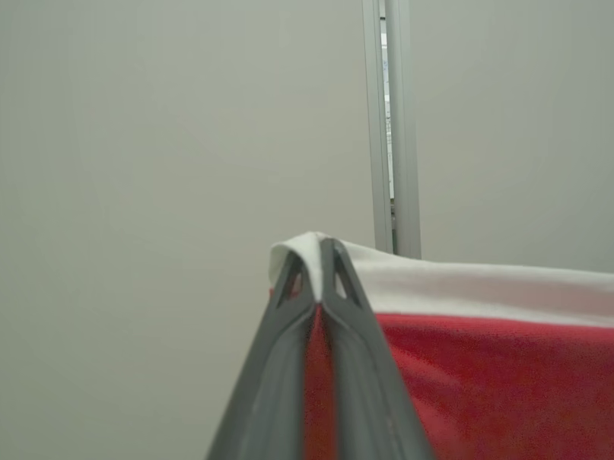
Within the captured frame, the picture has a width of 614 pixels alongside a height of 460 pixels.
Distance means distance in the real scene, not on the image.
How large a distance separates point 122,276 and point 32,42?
340 mm

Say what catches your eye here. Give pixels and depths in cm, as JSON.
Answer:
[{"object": "metal post", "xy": [398, 113], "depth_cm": 58.0}]

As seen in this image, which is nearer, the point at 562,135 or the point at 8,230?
the point at 8,230

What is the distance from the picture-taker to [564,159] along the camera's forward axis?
0.626 m

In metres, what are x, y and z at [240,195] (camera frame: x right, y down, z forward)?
(-0.096, -0.051, 0.549)

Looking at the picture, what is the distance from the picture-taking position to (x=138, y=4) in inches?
20.77

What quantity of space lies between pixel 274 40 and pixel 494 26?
0.374 meters

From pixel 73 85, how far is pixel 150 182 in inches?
6.53

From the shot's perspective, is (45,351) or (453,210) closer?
(45,351)

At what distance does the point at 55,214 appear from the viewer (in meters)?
0.508

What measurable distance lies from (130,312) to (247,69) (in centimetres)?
38.4

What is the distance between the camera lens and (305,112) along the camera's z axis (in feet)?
1.857

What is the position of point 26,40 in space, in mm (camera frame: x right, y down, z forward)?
(-380, -257, 504)

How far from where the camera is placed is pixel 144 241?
527 millimetres

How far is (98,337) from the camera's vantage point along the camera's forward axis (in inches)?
20.17

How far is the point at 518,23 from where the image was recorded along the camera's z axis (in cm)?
60.7

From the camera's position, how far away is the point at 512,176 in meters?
0.614
